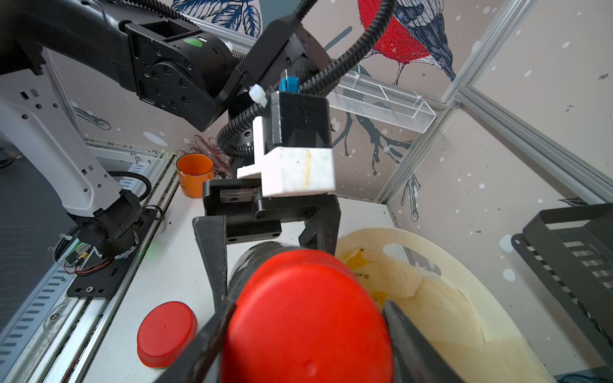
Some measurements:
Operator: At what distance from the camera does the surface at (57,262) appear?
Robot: 16.3 inches
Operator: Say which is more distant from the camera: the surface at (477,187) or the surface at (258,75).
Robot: the surface at (477,187)
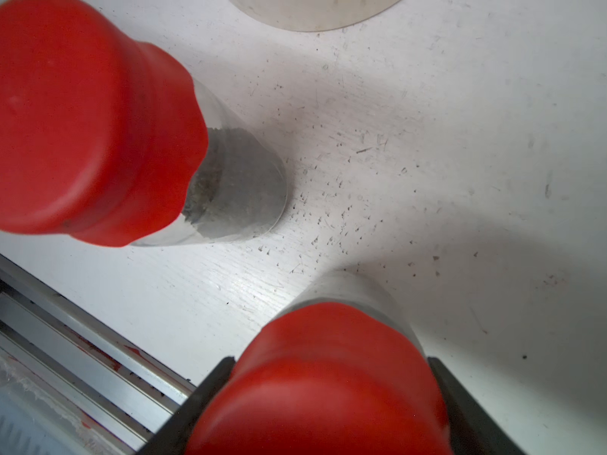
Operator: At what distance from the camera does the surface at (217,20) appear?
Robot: 8.5 inches
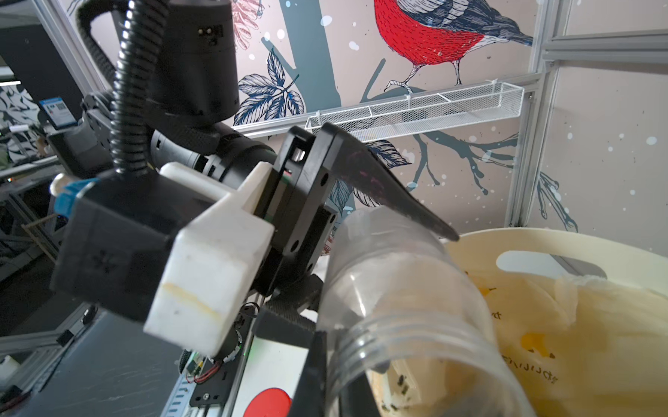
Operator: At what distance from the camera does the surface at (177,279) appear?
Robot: 2.5 inches
